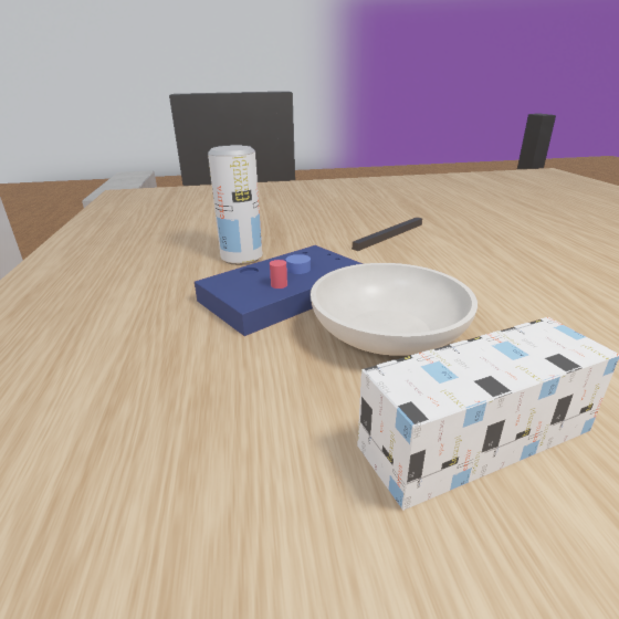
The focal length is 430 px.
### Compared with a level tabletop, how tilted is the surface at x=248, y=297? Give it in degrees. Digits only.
0

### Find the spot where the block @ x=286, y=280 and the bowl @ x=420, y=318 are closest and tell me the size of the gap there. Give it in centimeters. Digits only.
1.4

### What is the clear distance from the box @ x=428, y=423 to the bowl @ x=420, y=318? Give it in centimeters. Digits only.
3.9

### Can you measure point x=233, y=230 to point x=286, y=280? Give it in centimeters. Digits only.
12.8

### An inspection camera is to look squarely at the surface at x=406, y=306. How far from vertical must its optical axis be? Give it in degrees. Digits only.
30

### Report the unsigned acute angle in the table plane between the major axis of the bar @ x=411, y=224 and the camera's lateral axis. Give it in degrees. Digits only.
45

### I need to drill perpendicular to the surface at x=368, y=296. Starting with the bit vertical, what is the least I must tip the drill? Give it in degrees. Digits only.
38

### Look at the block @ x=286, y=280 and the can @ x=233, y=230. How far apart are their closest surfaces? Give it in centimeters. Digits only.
4.6

